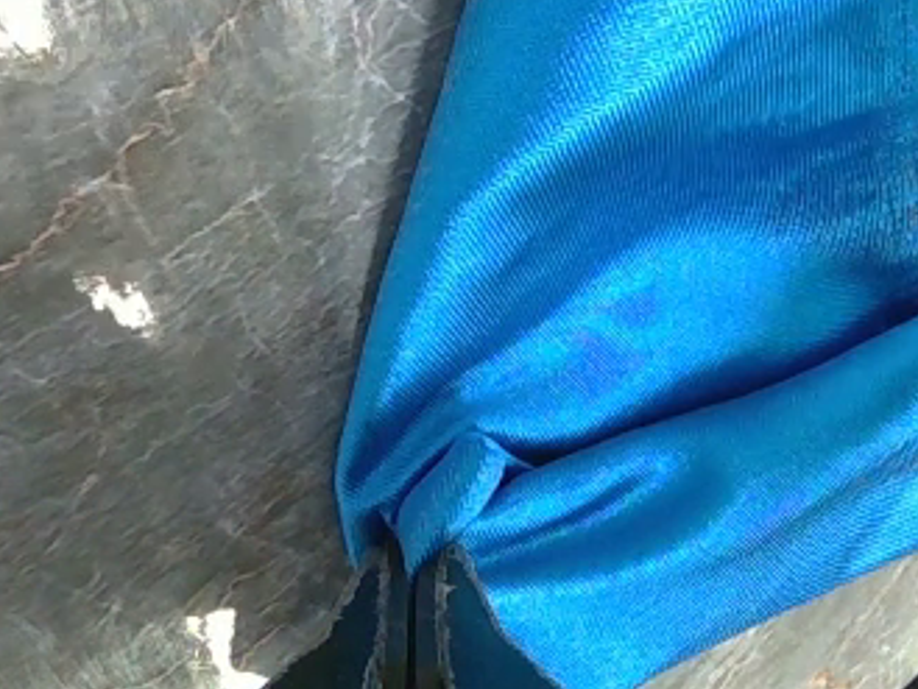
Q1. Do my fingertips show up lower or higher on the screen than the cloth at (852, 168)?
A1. lower

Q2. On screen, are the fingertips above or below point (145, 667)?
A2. above

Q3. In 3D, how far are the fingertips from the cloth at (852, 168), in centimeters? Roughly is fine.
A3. 9 centimeters

